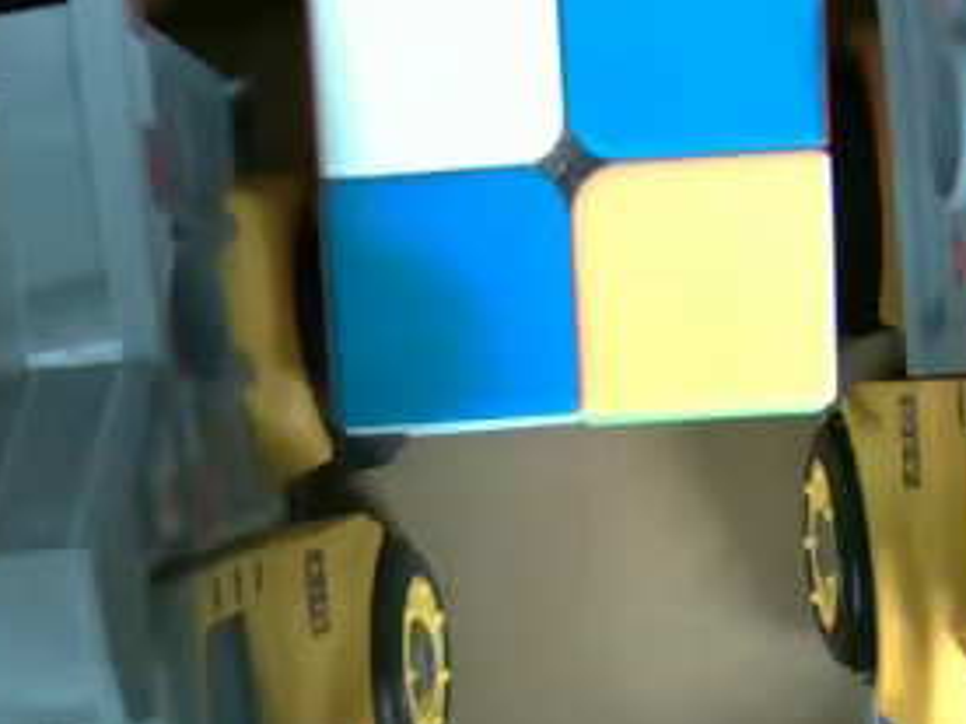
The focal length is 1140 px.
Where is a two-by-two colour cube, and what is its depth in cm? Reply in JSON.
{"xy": [565, 47], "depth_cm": 11.0}
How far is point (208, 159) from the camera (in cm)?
11.7
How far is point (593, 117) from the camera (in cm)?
11.0
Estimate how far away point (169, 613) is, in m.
0.102
